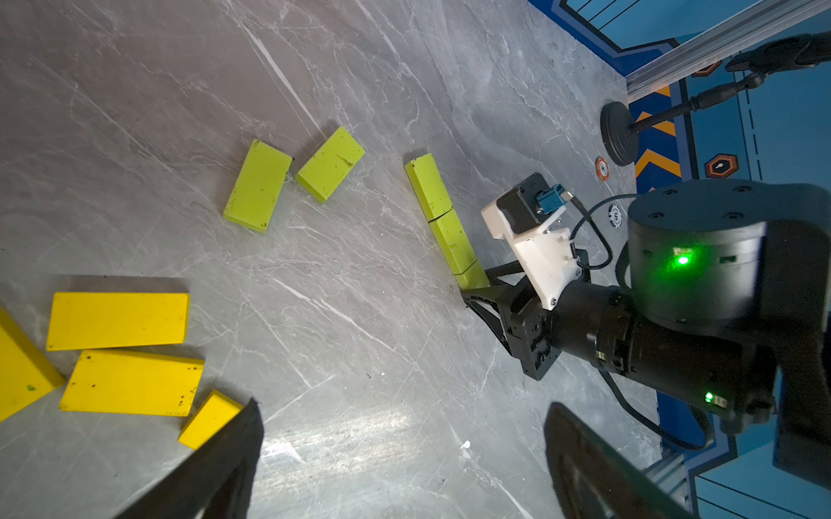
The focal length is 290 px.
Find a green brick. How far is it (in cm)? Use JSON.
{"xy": [422, 170], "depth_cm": 29.7}
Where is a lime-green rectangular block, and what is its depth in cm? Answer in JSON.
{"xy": [471, 280], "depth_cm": 31.5}
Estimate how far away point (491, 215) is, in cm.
23.8
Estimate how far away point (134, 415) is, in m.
0.18
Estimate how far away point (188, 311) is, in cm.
19.5
